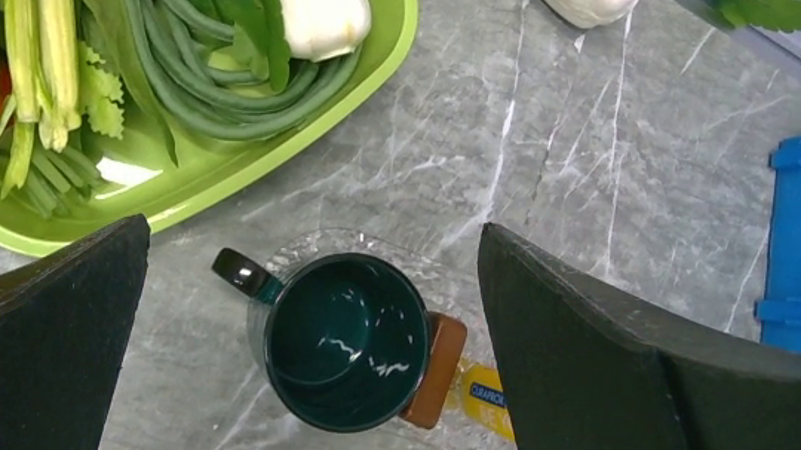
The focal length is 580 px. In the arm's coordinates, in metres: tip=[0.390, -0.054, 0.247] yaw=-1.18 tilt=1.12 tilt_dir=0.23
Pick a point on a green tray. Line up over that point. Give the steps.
Green tray: pixel (153, 189)
Where the gripper would land: (223, 261)
Gap right in the picture ≈ -0.036 m
Gap up in the picture ≈ 0.045 m
Picture right, in the arm's axes = (cos(yaw), sin(yaw)) = (cos(-1.18), sin(-1.18)) = (0.381, -0.925)
Picture up, in the arm's axes = (-sin(yaw), cos(yaw)) = (0.925, 0.381)
Move = gap right × picture right + gap up × picture up = -0.036 × (0.381, -0.925) + 0.045 × (0.925, 0.381) = (0.028, 0.050) m
Target = tip + move = (0.390, -0.054) + (0.028, 0.050) = (0.418, -0.004) m
Distance to move = √(0.028² + 0.050²) = 0.057 m
Already lined up (within 0.02 m)? 0.057 ≥ 0.02, so no
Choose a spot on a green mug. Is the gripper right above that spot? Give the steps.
Green mug: pixel (338, 327)
Where the gripper would land: (223, 261)
Gap right in the picture ≈ 0.082 m
Gap up in the picture ≈ -0.036 m
Picture right, in the arm's axes = (cos(yaw), sin(yaw)) = (cos(-1.18), sin(-1.18)) = (0.381, -0.925)
Picture up, in the arm's axes = (-sin(yaw), cos(yaw)) = (0.925, 0.381)
Move = gap right × picture right + gap up × picture up = 0.082 × (0.381, -0.925) + (-0.036) × (0.925, 0.381) = (-0.002, -0.090) m
Target = tip + move = (0.390, -0.054) + (-0.002, -0.090) = (0.388, -0.144) m
Distance to move = √((-0.002)² + (-0.090)²) = 0.090 m
Lined up (within 0.02 m)? 0.090 ≥ 0.02, so no
